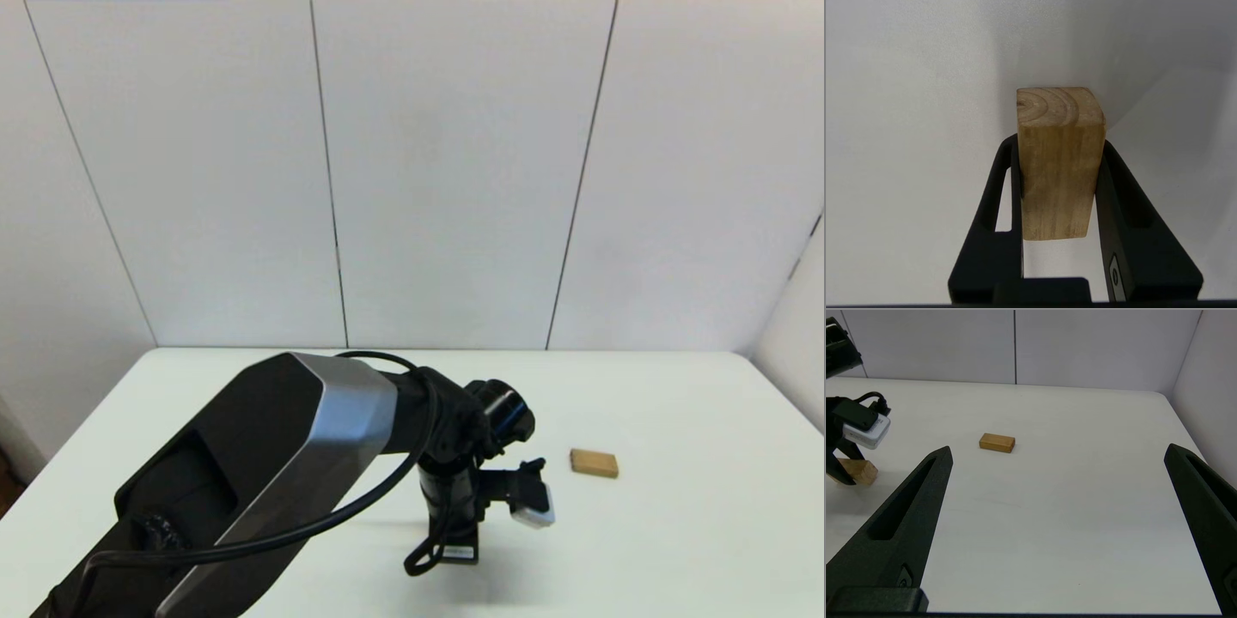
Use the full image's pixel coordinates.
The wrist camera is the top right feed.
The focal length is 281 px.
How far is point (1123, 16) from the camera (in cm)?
9.8
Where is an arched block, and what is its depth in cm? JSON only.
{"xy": [1059, 169], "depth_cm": 9.1}
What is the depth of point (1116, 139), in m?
0.124
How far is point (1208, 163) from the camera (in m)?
0.124
